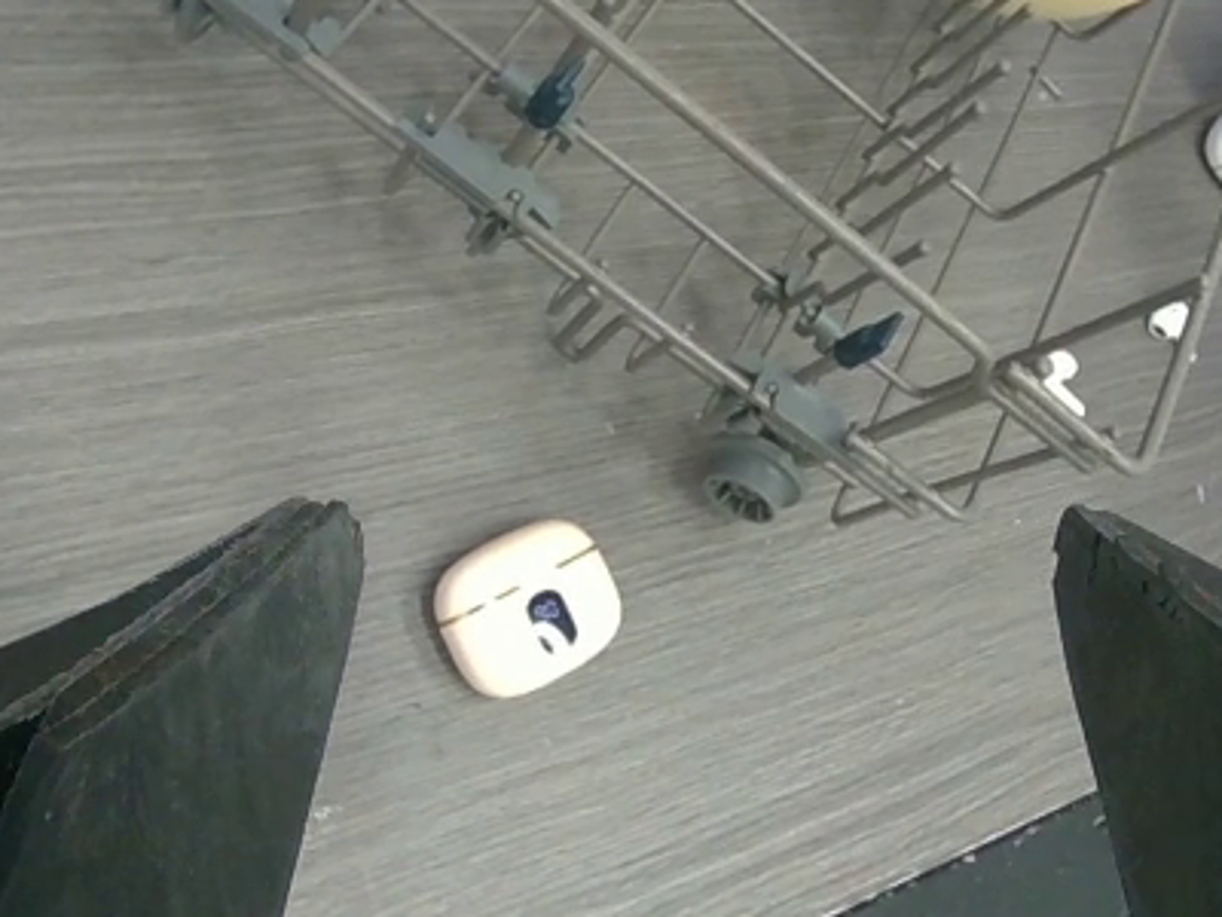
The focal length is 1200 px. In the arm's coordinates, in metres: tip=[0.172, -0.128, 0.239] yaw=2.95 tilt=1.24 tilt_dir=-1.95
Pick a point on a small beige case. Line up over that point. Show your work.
Small beige case: at (526, 606)
Where the gripper would land: (335, 667)
Gap right in the image ~ 0.048 m
Gap up in the image ~ 0.017 m
Image right, in the arm's axes = (cos(yaw), sin(yaw)) = (cos(2.95), sin(2.95)) = (-0.982, 0.190)
Image up, in the arm's axes = (-sin(yaw), cos(yaw)) = (-0.190, -0.982)
Move = gap right * image right + gap up * image up = 0.048 * (-0.982, 0.190) + 0.017 * (-0.190, -0.982) = (-0.050, -0.008) m
New position = tip + move = (0.172, -0.128) + (-0.050, -0.008) = (0.122, -0.136) m
Length of the move = sqrt((-0.050)**2 + (-0.008)**2) = 0.051 m
Already lined up (within 0.02 m)? 0.051 >= 0.02, so no
